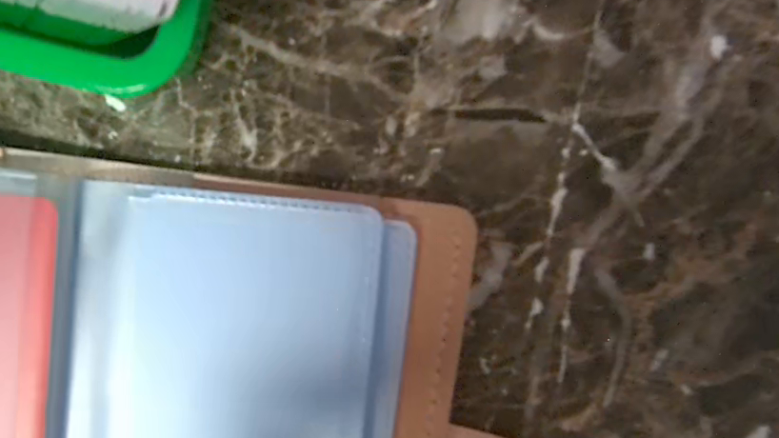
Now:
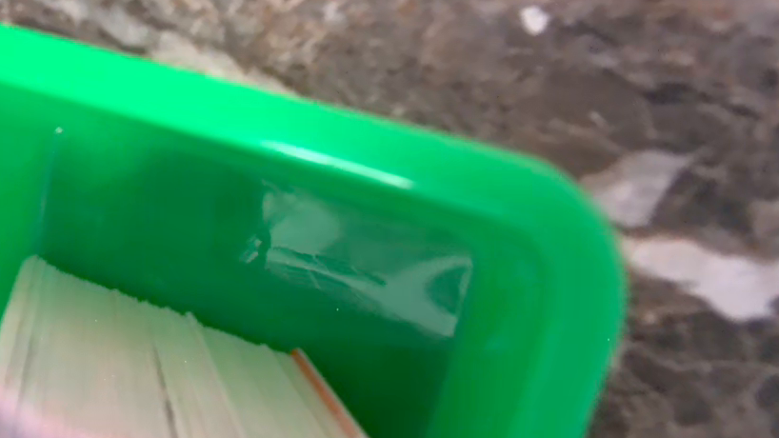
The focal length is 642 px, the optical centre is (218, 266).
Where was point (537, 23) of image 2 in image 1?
out of view
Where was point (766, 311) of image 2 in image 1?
out of view
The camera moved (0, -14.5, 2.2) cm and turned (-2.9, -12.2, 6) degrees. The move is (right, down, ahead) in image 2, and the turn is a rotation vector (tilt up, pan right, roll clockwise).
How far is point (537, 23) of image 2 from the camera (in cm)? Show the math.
In image 1: out of view, so can't triangulate
Depth ≈ 8.6 cm
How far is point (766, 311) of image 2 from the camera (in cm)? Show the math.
In image 1: out of view, so can't triangulate
Depth ≈ 8.0 cm
